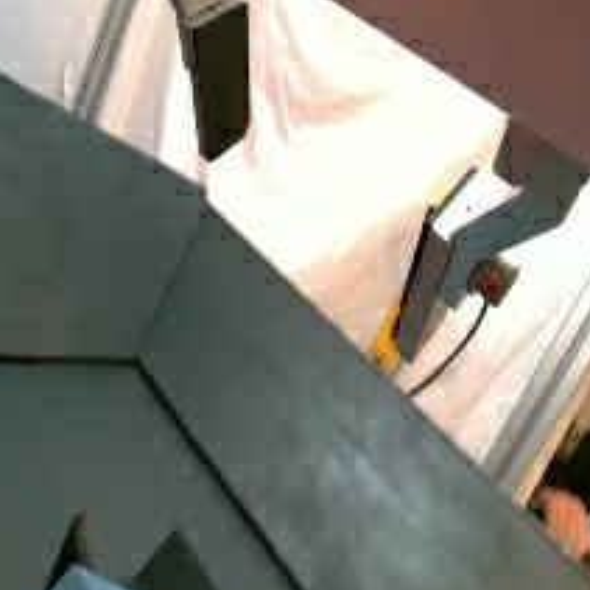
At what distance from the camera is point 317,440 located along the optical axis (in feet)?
1.558

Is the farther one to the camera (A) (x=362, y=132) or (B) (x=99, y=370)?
(A) (x=362, y=132)

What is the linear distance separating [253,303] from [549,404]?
0.356 meters

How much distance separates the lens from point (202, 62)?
12.8cm

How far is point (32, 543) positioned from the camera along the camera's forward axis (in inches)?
11.10

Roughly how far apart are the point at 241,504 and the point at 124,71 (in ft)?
2.527

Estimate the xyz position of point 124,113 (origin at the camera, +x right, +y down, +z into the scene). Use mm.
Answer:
(-358, -286, 909)

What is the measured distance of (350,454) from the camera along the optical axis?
0.469 m

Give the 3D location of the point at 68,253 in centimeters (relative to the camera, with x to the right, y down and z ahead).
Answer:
(-23.9, -3.3, 45.2)

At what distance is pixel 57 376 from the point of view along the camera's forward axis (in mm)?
422

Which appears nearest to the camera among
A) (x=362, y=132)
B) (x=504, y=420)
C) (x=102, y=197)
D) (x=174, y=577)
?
(x=174, y=577)

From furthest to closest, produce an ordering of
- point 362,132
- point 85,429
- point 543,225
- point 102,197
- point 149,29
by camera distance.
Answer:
1. point 149,29
2. point 362,132
3. point 102,197
4. point 85,429
5. point 543,225

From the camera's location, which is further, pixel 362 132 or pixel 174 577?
pixel 362 132

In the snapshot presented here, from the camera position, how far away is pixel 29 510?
0.981 feet

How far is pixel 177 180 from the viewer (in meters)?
0.612

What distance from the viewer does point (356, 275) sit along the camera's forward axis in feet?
2.131

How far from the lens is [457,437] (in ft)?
1.865

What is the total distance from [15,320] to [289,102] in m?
0.503

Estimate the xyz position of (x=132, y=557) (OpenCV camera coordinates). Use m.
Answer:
(-0.123, 0.150, 0.323)

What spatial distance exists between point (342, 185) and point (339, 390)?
0.279m

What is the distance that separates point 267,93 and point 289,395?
43.8cm

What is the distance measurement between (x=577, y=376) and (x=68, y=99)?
1010 mm
